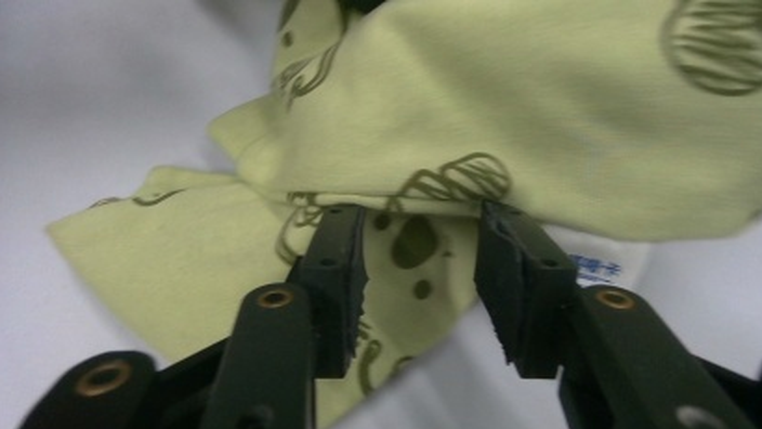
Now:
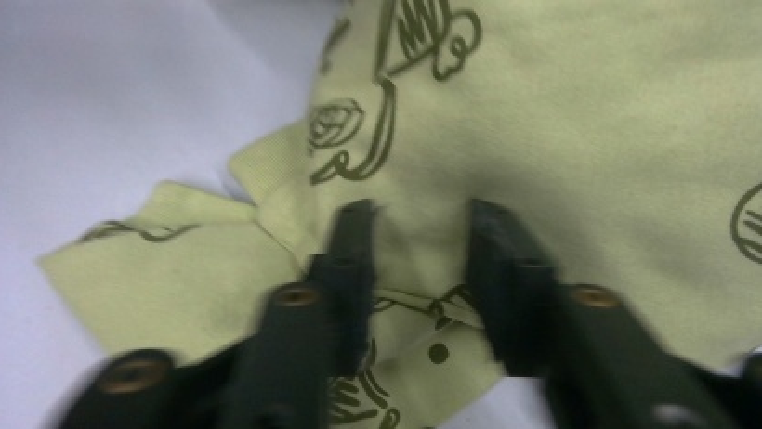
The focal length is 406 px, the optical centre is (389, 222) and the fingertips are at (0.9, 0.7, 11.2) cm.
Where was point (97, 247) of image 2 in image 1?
[95, 214]
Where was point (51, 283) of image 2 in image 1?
[55, 245]
